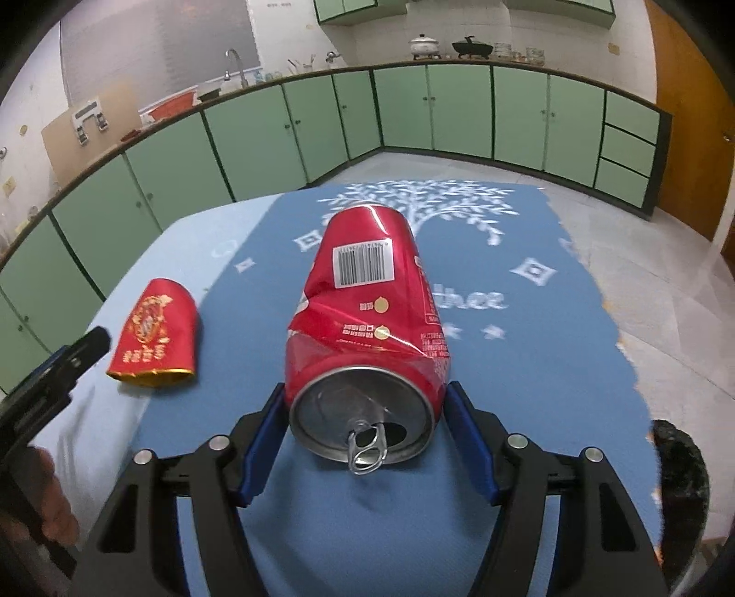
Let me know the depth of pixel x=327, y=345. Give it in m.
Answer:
About 0.104 m
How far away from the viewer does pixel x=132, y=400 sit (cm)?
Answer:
About 14.8 cm
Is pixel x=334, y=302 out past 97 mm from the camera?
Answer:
Yep
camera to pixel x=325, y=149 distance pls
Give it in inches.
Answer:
About 64.3 in
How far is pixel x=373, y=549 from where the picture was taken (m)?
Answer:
About 0.084 m
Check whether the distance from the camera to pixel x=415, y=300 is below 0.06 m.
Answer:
Nope
